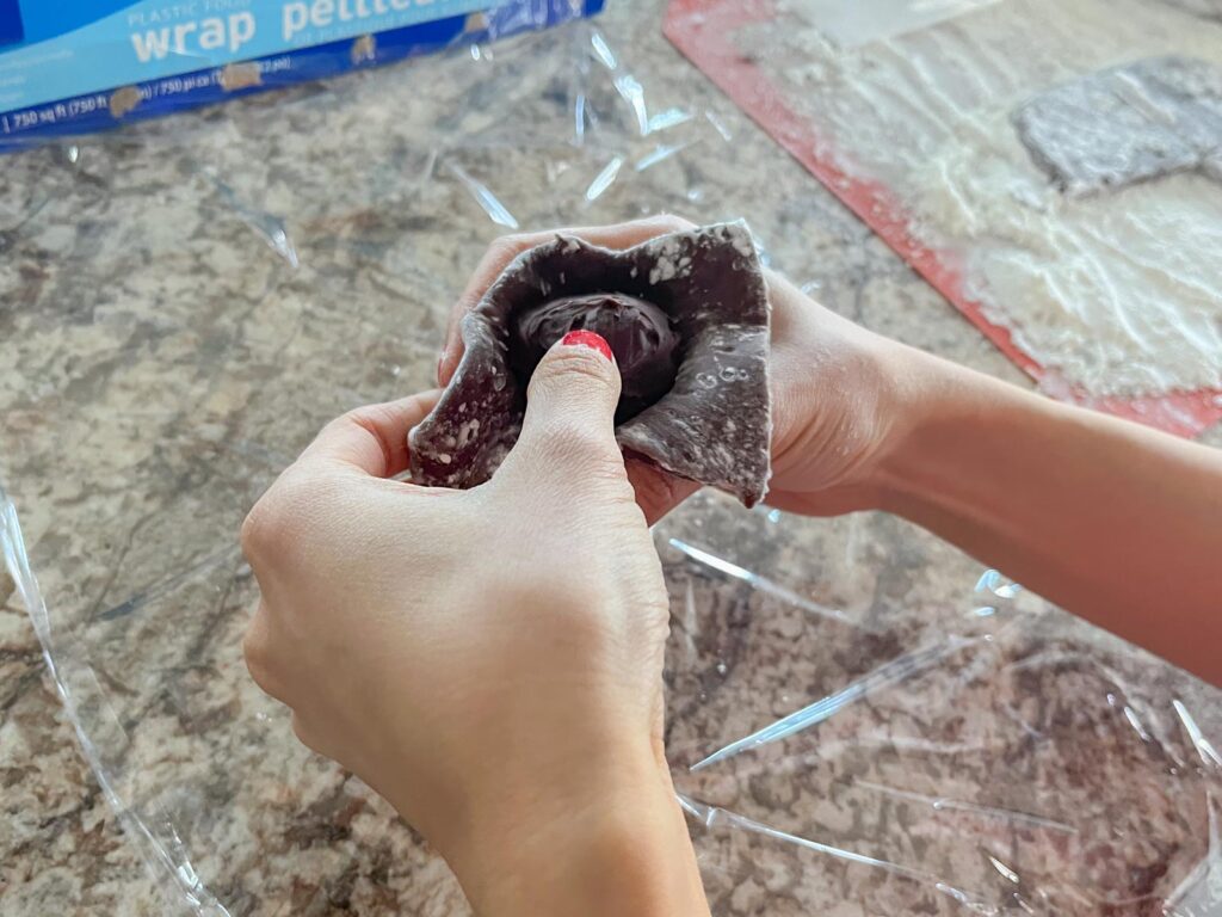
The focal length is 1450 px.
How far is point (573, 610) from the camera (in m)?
0.286
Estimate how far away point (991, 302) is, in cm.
49.6
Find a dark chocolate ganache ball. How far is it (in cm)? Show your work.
Pixel: (619, 332)
Edges: (513, 318), (678, 361)
Size in the image = √((678 - 513)² + (361 - 318)²) = 171 px
Actual size ≈ 4.1 cm
Depth = focal length · actual size / size in the image = 1450 · 4.1 / 171 = 34.8 cm
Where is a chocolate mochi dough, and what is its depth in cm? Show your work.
Pixel: (652, 342)
Edges: (409, 435), (766, 334)
Size in the image = √((766 - 409)² + (435 - 334)²) = 371 px
Actual size ≈ 9.0 cm
Depth = focal length · actual size / size in the image = 1450 · 9.0 / 371 = 35.2 cm
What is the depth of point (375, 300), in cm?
47.0
